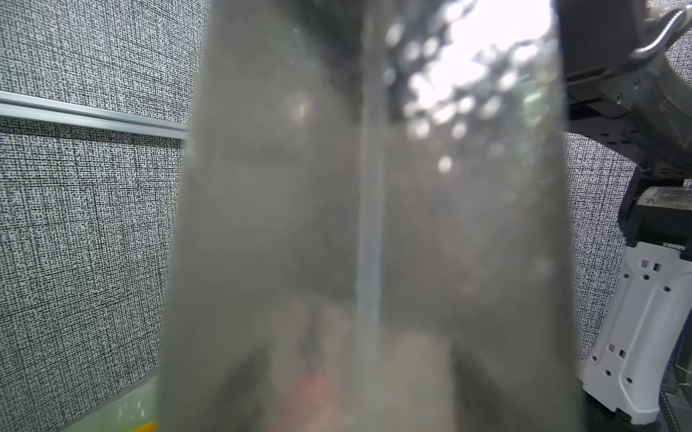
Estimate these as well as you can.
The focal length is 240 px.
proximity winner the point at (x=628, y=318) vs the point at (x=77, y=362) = point at (x=628, y=318)
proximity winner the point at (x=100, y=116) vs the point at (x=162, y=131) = point at (x=100, y=116)
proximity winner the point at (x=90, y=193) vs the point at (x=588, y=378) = point at (x=588, y=378)
